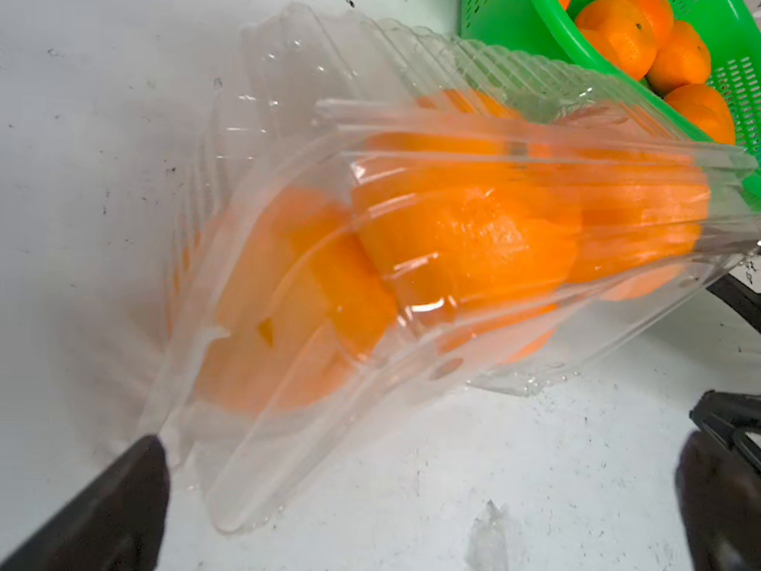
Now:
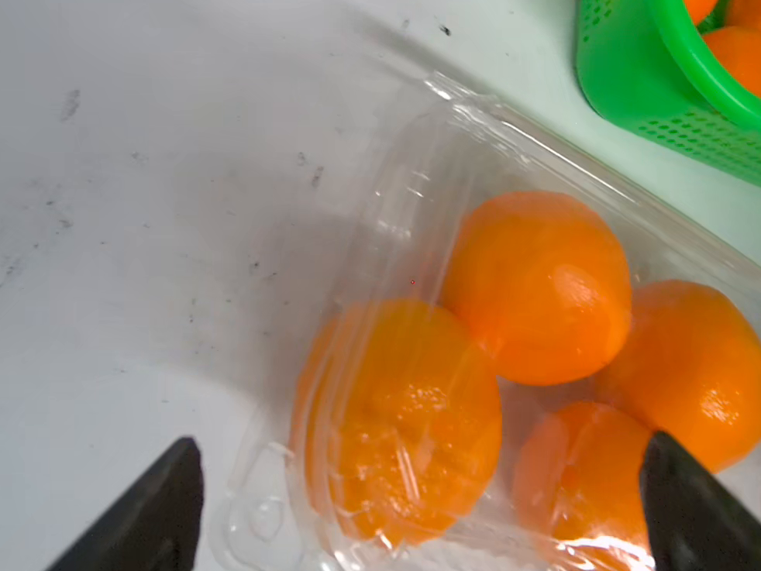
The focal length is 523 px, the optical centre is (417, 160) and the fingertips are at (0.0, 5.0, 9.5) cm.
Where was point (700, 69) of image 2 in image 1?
[562, 27]
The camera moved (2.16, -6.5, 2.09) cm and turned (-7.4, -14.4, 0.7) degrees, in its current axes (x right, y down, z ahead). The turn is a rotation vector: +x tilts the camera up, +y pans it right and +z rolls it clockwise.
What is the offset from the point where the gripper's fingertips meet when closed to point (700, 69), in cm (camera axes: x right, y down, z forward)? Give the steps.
Match in image 1: (562, 27)
Lens distortion: small
Corrected for the turn = (562, 27) rotated by (7.4, 14.4, -0.7) degrees = (727, -71)
Disparity in y = -71 − 69 = -140 px
Pixels from centre = -71 − 160 = -231 px
Depth = (focal length × move down − pixels from centre × move ahead) ÷ disparity = (523 × (-6.5) − (-231) × 2.09) ÷ (-140) = (-3399.5 − (-482.79)) ÷ (-140) = -2916.71 ÷ (-140) = 20.8 cm
Right of the camera ≈ 11.2 cm
Down from the camera ≈ -3.4 cm
Offset = (right, down, depth) − fingertips = (11.2, -3.4, 20.8) − (0.0, 5.0, 9.5) = (11.2, -8.4, 11.3) cm
Between the fingers? no
